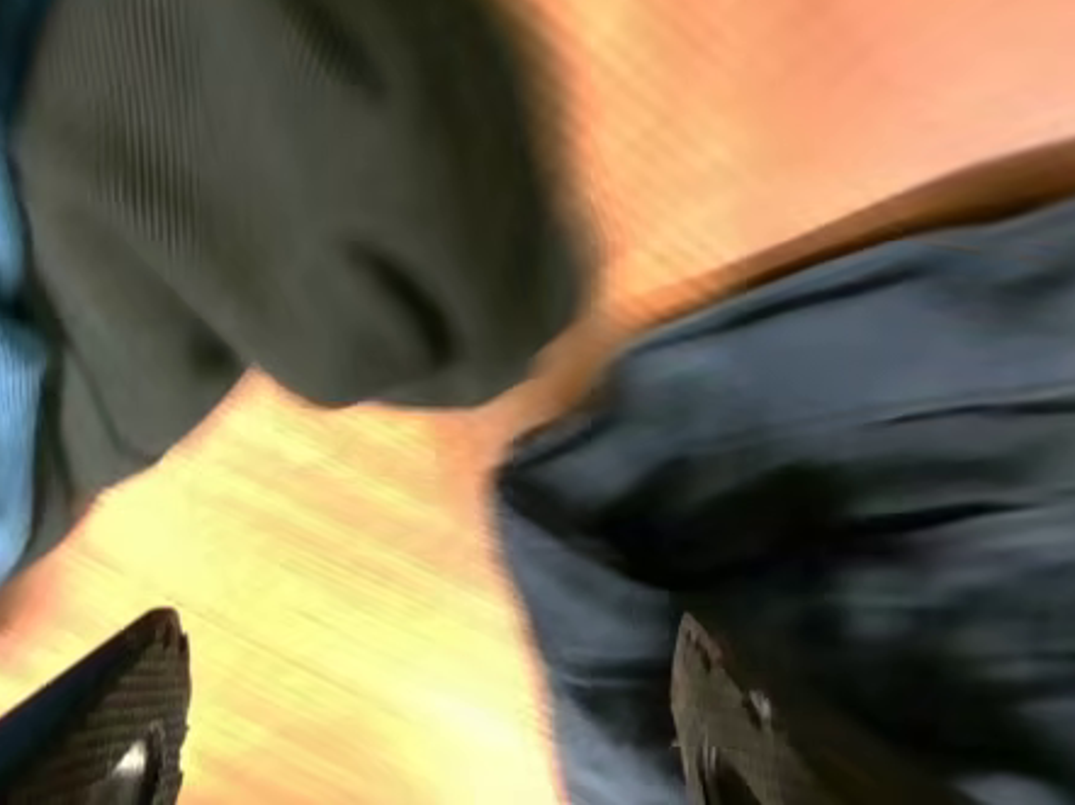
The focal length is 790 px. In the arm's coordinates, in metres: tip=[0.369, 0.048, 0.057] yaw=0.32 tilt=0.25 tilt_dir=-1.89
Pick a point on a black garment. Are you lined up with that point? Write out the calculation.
Black garment: pixel (881, 468)
Where the gripper would land: (470, 426)
Error right in the picture ≈ 0.076 m
Error up in the picture ≈ -0.021 m
Picture right, in the arm's axes = (cos(yaw), sin(yaw)) = (cos(0.32), sin(0.32)) = (0.949, 0.315)
Picture up, in the arm's axes = (-sin(yaw), cos(yaw)) = (-0.315, 0.949)
Move = error right × picture right + error up × picture up = 0.076 × (0.949, 0.315) + (-0.021) × (-0.315, 0.949) = (0.079, 0.004) m
Target = tip + move = (0.369, 0.048) + (0.079, 0.004) = (0.448, 0.052) m
Distance to move = √(0.079² + 0.004²) = 0.079 m
Lined up (within 0.02 m)? 0.079 ≥ 0.02, so no
